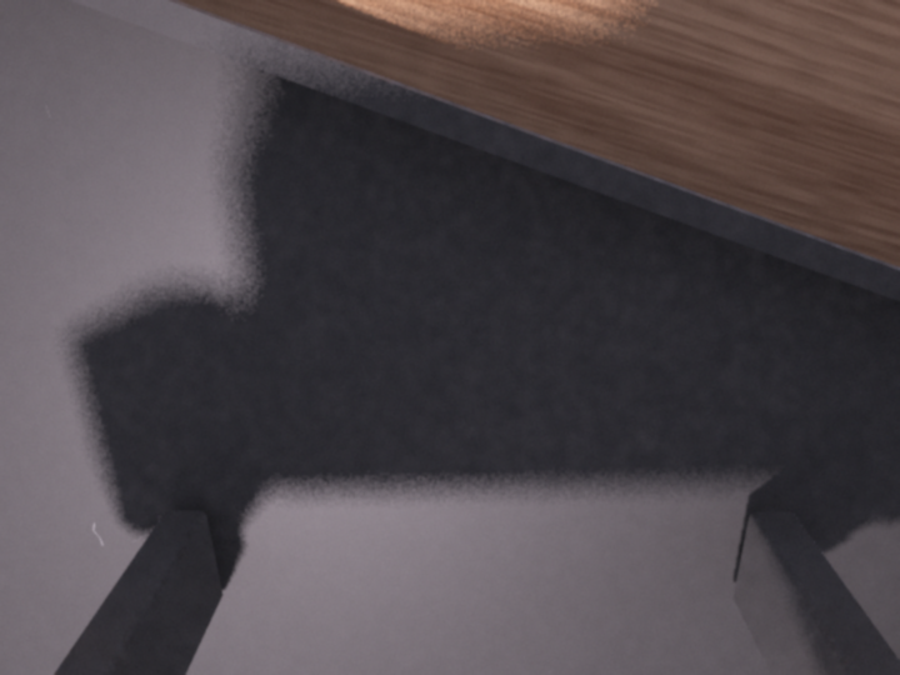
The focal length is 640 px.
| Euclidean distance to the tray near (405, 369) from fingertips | 0.04 m |
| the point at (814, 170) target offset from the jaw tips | 0.06 m right / 0.08 m up / 0.01 m forward |
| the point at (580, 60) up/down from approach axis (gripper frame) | 0.09 m up |
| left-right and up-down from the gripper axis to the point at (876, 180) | 0.07 m right / 0.08 m up |
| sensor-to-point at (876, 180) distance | 0.11 m |
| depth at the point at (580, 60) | 0.10 m |
